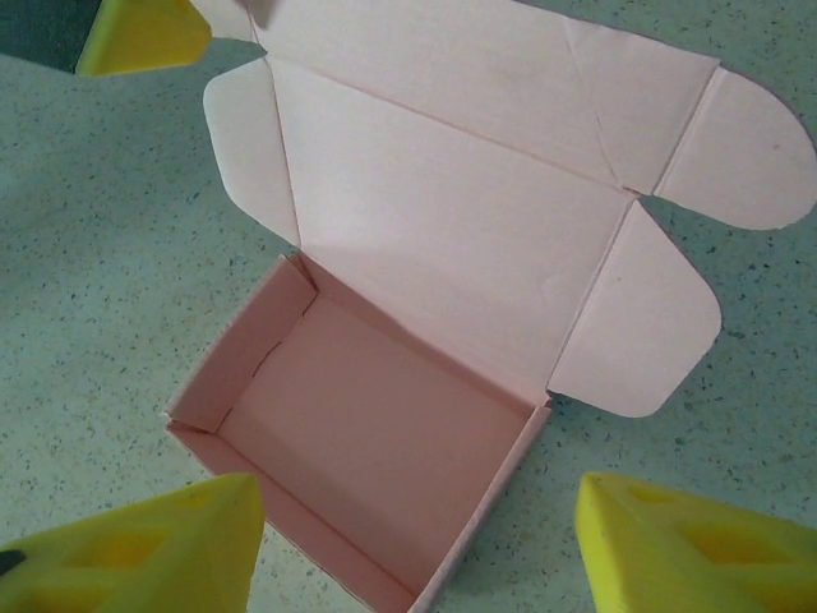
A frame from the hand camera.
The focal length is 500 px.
[request] is the tray seen at 370,434 on the right or left of the robot hand in this shot?
[A] right
[B] left
[reply] B
[request] Does moving the tray seen at 370,434 to where the lid seen at 434,192 is mean moving it farther from the camera or closer to the camera?
[A] farther
[B] closer
[reply] B
[request] Which vertical direction in the frame gets the tray seen at 370,434 over to the lid seen at 434,192?
[A] down
[B] up
[reply] B
